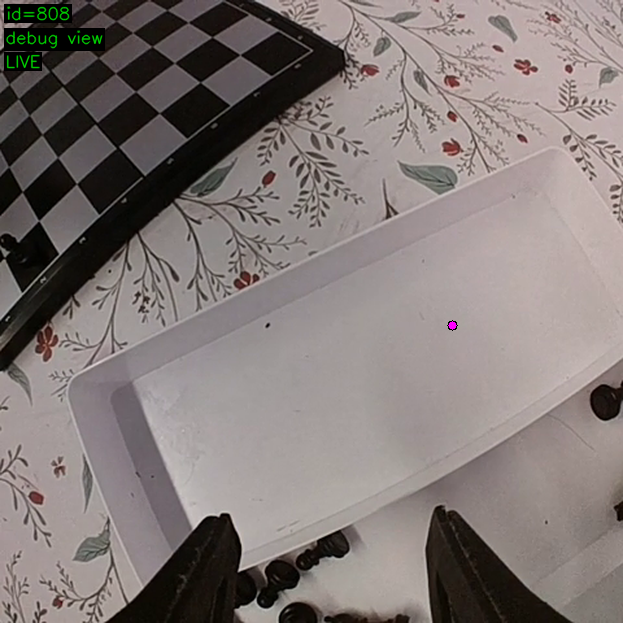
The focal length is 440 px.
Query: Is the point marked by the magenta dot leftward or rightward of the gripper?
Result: Right
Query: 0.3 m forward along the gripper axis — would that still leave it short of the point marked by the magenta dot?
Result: No
